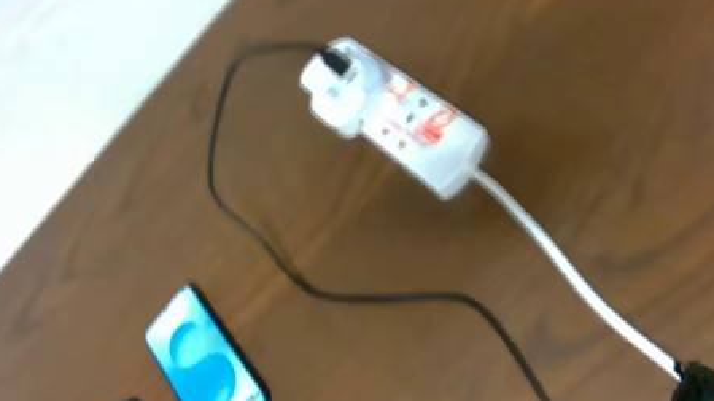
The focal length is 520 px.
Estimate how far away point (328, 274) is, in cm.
45.8
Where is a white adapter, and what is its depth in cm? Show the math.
Location: (372, 102)
Endpoints: (374, 144), (415, 81)
Apparent span = √((415 − 374)² + (144 − 81)²) = 75 px
Physical span ≈ 6.6 cm
Depth = focal length × physical span / apparent span = 520 × 6.6 / 75 = 45.8 cm
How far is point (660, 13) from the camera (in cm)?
40.5
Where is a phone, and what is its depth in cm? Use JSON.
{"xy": [220, 389], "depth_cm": 45.8}
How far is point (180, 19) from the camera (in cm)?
60.3
